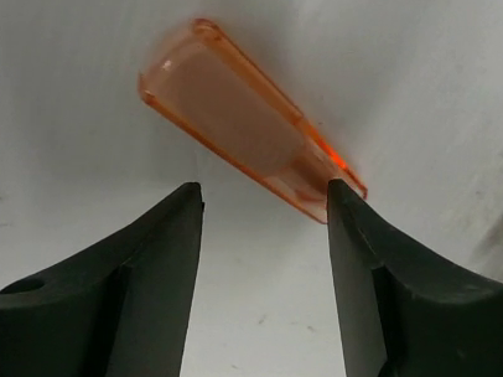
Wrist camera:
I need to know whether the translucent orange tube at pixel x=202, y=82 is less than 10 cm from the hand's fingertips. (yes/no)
yes

